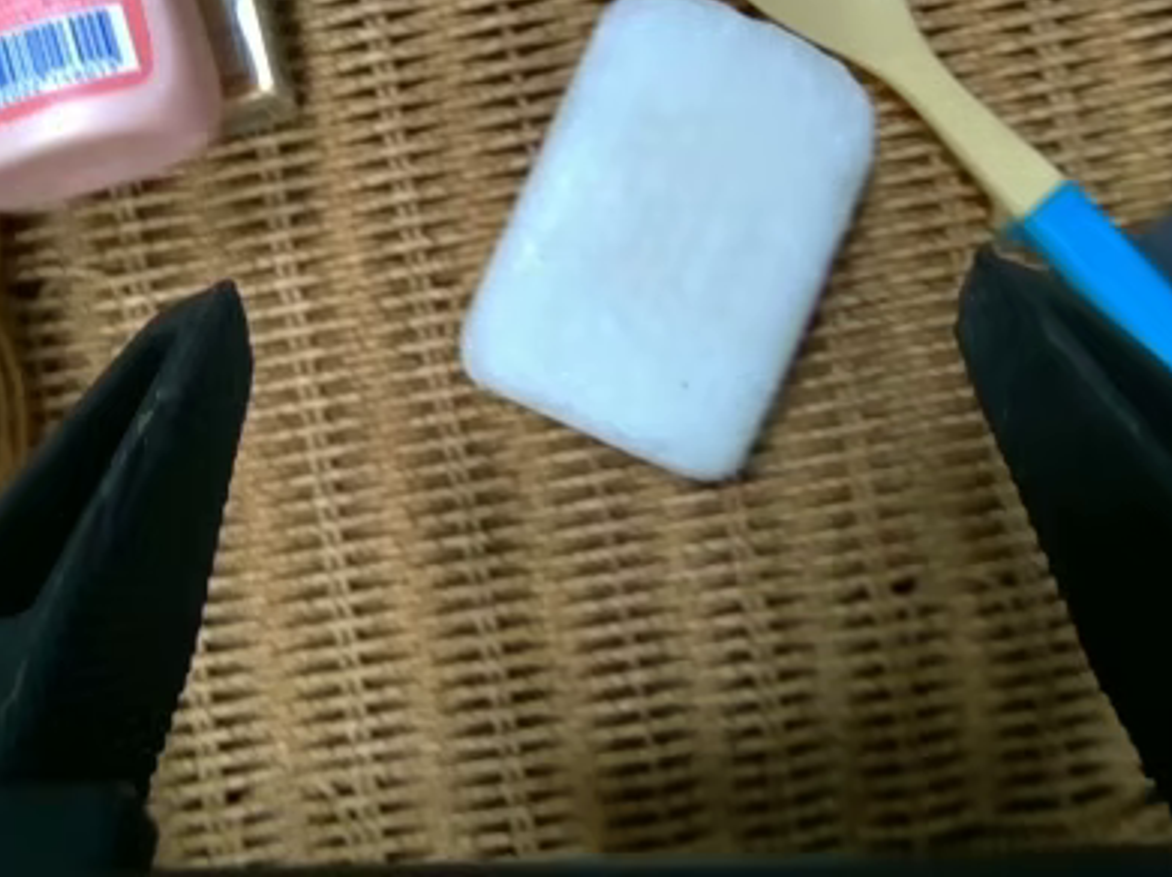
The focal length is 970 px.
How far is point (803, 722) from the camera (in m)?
0.203
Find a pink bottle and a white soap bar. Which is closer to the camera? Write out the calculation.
Pink bottle: pixel (34, 4), depth ≈ 15.7 cm
White soap bar: pixel (647, 295), depth ≈ 17.8 cm
Comparison: 15.7 < 17.8
Closer to the camera: pink bottle
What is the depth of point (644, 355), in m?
0.179
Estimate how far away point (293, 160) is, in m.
0.209
